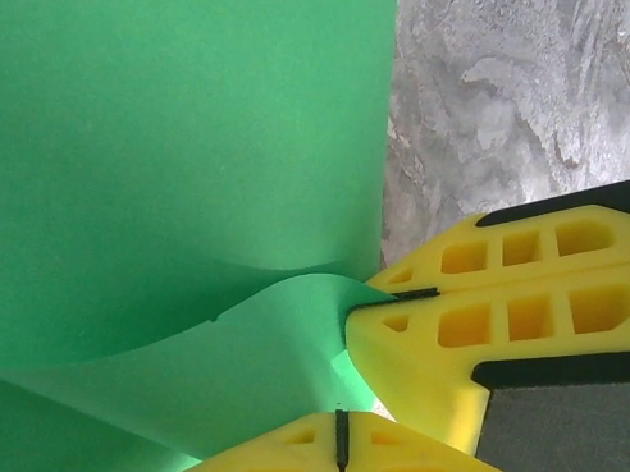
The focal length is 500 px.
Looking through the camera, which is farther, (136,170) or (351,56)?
(351,56)

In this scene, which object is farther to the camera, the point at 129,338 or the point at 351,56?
the point at 351,56

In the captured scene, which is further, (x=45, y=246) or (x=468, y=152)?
(x=468, y=152)

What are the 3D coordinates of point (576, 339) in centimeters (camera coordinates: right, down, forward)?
(4.3, 1.7, 8.0)

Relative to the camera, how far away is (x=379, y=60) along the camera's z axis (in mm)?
105

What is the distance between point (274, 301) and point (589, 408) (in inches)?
2.24

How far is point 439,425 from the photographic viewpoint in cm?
9.0

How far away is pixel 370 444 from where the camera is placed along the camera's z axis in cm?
7.6

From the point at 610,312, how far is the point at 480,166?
74 millimetres

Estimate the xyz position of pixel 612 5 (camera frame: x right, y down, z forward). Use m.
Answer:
(0.126, -0.097, 0.208)

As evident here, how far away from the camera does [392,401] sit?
0.343ft

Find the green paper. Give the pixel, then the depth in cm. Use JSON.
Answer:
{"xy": [149, 138], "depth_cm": 7.3}

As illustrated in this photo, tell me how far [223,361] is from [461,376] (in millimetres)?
41

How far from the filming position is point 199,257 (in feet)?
0.273

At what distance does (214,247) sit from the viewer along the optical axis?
0.085 m

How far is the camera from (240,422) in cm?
9.1

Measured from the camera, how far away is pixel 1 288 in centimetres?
6.3

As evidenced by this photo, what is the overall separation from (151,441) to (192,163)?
4.7cm

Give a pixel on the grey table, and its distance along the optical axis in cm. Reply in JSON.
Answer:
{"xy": [534, 62], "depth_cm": 16.5}
